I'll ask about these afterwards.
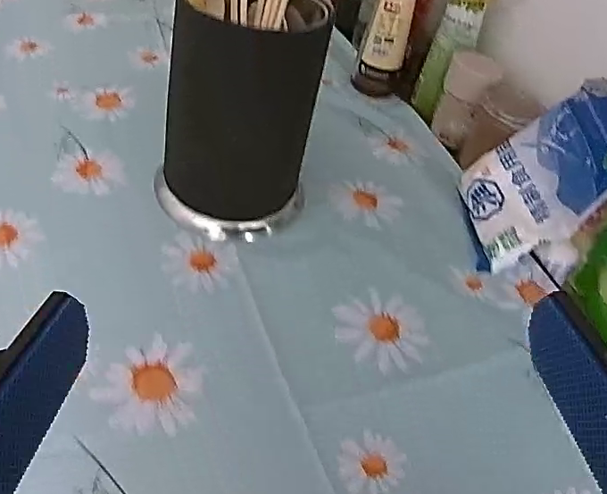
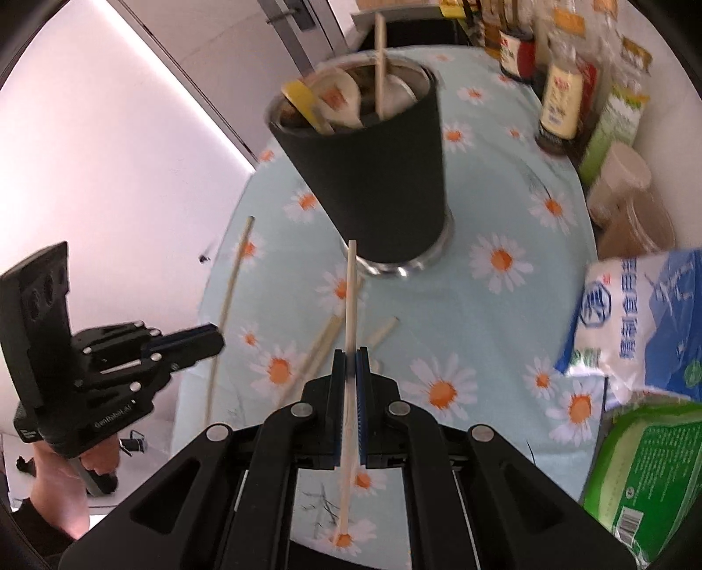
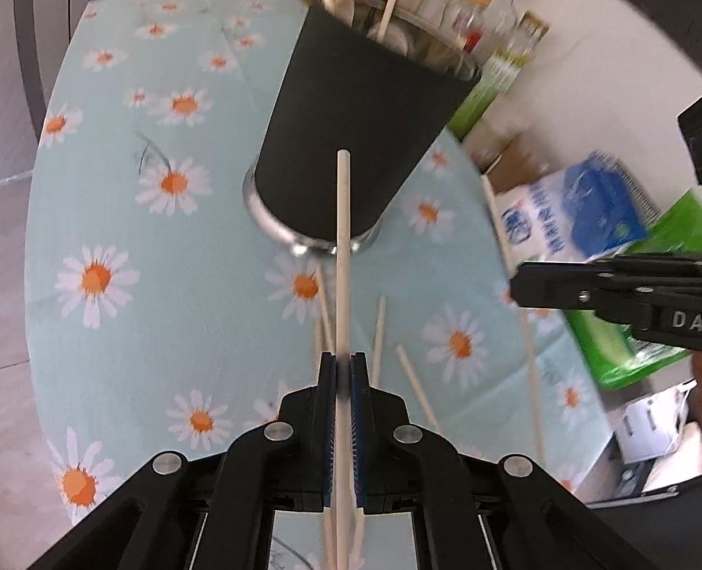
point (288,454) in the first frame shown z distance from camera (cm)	29.5
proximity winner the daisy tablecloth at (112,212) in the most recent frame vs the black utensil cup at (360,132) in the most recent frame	black utensil cup
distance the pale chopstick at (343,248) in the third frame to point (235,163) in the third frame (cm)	19.4
